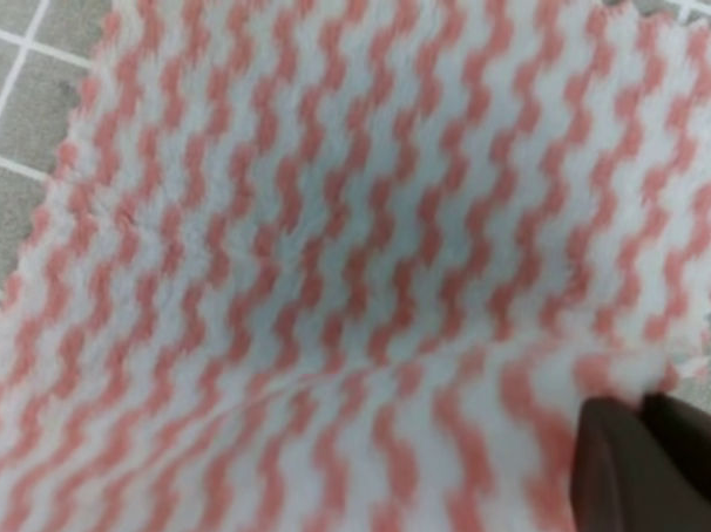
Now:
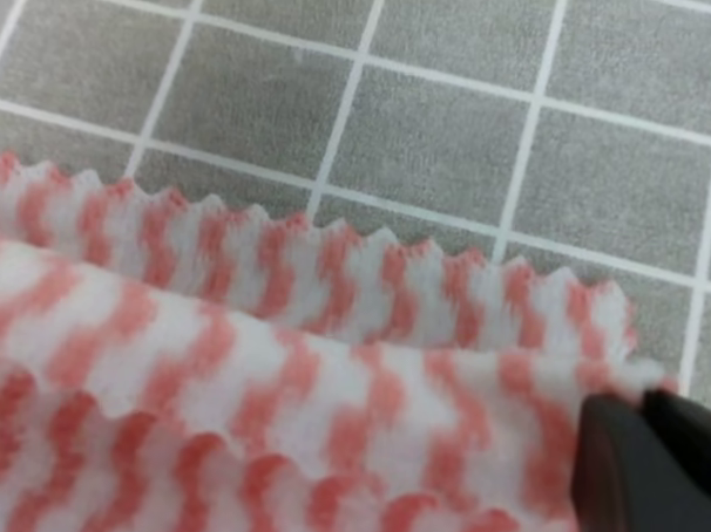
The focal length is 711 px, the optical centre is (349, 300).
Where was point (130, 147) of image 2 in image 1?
out of view
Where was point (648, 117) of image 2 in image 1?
out of view
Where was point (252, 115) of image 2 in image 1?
out of view
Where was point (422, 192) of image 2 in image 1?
out of view
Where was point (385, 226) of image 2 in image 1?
out of view
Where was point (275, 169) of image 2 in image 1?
out of view
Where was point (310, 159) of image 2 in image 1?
out of view
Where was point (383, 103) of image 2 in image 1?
out of view
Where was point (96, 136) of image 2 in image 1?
out of view
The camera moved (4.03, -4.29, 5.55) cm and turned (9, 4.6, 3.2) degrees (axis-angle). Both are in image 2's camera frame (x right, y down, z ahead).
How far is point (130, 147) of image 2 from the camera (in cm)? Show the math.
Match in image 1: out of view, so can't triangulate
Depth by eye ≈ 17.2 cm
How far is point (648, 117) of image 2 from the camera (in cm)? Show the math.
Match in image 1: out of view, so can't triangulate
Depth by eye ≈ 17.2 cm
